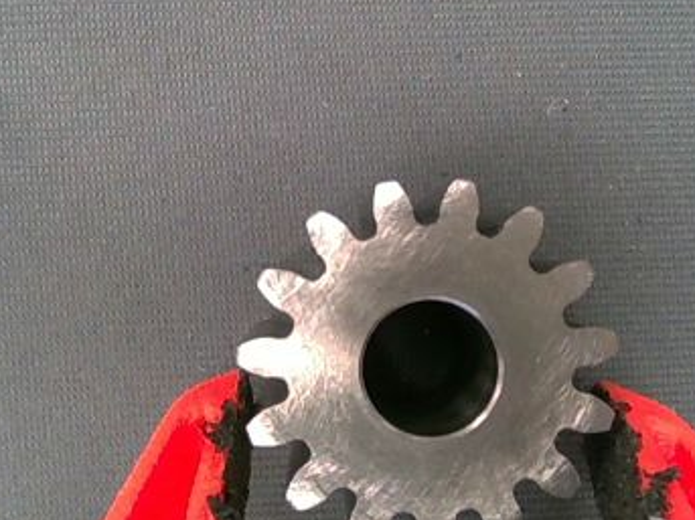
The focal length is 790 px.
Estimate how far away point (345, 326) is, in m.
0.09
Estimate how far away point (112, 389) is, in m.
0.10
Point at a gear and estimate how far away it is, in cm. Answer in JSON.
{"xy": [430, 369], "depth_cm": 9.9}
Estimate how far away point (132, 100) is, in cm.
10.8
